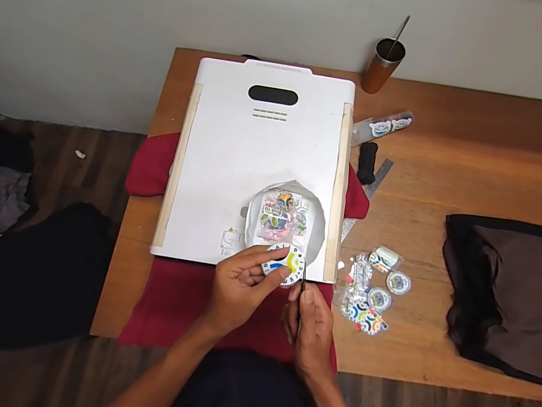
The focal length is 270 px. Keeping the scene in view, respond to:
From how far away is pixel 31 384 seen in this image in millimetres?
1270

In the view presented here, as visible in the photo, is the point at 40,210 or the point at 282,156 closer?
the point at 282,156

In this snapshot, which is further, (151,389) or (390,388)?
(390,388)

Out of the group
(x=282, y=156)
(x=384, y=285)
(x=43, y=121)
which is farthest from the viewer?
(x=43, y=121)

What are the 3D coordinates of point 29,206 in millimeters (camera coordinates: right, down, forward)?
(-1374, 20, 1516)

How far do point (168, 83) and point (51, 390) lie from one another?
1524 mm

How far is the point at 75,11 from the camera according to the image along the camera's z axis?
1345 mm

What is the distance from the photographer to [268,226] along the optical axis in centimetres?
57.0

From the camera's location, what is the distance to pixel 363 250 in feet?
2.430

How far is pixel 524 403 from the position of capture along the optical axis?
134.1 centimetres

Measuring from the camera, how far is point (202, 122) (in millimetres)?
633

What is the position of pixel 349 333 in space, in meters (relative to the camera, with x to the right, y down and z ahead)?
(0.203, 0.335, 0.689)

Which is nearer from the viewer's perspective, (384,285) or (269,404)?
(269,404)

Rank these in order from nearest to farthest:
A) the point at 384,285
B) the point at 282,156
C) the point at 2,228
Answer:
the point at 282,156, the point at 384,285, the point at 2,228

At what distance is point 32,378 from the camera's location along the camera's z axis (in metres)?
1.273

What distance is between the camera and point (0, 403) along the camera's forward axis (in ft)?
4.071

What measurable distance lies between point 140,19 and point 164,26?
128 mm

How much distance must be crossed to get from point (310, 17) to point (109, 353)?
5.596ft

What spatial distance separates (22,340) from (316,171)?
105.1 cm

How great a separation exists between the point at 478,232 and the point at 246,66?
28.67 inches

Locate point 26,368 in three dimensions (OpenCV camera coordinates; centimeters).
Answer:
(-116.6, 78.4, 127.3)

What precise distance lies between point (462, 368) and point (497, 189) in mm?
517

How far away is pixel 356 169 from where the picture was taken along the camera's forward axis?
0.811m
